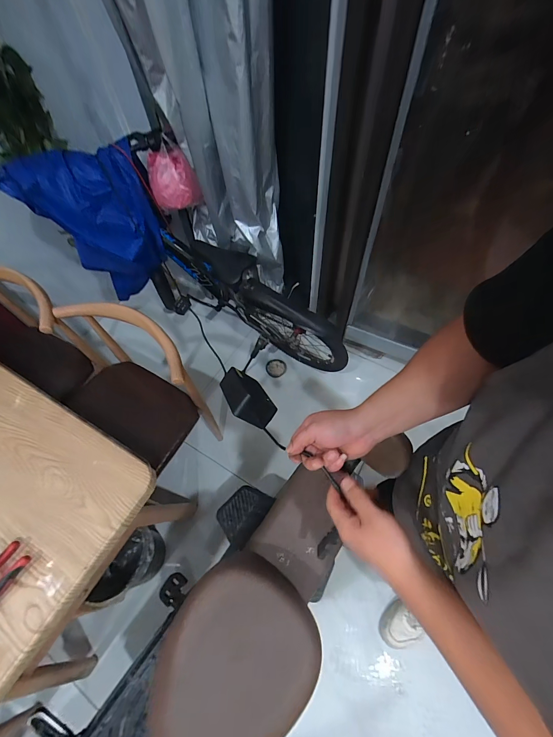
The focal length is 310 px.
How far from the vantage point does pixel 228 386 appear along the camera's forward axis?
75.3 cm

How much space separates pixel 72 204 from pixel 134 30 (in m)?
0.494

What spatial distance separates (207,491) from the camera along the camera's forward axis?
1305mm

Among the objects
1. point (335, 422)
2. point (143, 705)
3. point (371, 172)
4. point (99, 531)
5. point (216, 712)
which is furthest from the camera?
point (371, 172)

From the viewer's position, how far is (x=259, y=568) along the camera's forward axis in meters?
0.596

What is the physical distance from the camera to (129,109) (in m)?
1.052

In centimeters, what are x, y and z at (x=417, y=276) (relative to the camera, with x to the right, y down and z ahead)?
(77.7, -50.7, 173.0)

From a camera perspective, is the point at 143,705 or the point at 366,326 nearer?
the point at 143,705

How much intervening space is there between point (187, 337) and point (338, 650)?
148.8 centimetres

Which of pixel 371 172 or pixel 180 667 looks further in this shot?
pixel 371 172

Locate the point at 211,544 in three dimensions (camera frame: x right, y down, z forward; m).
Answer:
(-0.247, 0.661, 1.179)

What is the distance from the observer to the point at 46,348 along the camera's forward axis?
1.332 metres

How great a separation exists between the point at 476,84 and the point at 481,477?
1.401 m

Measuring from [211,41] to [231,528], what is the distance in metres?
1.227

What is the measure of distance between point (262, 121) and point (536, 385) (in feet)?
3.081

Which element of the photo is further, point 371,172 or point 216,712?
point 371,172

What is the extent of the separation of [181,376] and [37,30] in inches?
45.90

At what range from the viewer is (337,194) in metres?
1.307

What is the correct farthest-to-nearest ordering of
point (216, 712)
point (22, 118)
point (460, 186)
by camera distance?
point (460, 186), point (22, 118), point (216, 712)

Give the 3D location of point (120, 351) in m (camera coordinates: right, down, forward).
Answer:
(-0.546, -0.061, 1.095)

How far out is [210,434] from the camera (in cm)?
135.8

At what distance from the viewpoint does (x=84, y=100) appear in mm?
1118

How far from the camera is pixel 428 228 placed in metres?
1.552
